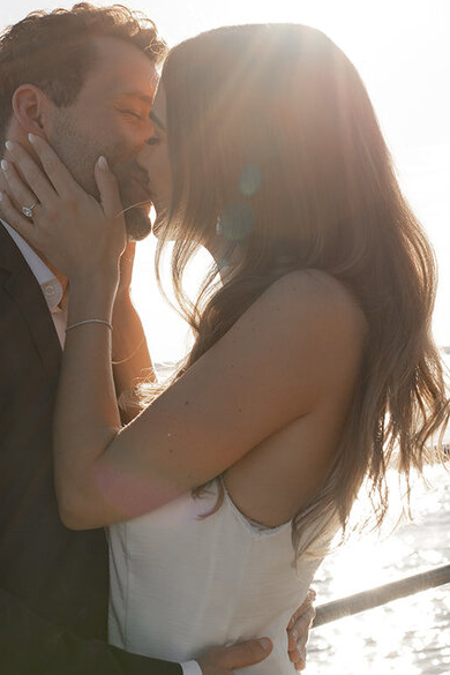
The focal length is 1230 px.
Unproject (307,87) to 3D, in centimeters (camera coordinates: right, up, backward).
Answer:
(13, 41, -203)

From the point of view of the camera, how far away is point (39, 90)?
2.26m

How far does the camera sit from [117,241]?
213 cm

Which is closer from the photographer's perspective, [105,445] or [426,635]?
[105,445]

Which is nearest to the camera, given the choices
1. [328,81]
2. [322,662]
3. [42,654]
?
[42,654]

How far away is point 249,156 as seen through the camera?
2.03m

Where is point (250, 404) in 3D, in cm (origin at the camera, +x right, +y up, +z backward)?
(4, -10, -186)

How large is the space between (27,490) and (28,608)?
22 cm

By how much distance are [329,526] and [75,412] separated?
1.44ft

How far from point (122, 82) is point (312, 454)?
82 cm

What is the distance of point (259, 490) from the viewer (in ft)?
6.30

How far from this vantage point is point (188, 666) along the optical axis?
1.82 metres

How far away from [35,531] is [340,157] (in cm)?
78

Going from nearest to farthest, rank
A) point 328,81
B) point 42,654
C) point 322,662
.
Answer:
point 42,654 < point 328,81 < point 322,662

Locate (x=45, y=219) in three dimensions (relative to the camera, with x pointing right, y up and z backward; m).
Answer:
(-0.31, 0.20, -2.09)

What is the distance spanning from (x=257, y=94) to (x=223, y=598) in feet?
2.68

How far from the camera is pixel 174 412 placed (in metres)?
1.87

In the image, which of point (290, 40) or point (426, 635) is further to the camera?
point (426, 635)

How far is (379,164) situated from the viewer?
6.79 feet

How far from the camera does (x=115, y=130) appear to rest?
2274 mm

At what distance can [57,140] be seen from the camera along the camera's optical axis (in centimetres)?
226

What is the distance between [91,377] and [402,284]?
52 cm

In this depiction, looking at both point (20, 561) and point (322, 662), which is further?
point (322, 662)
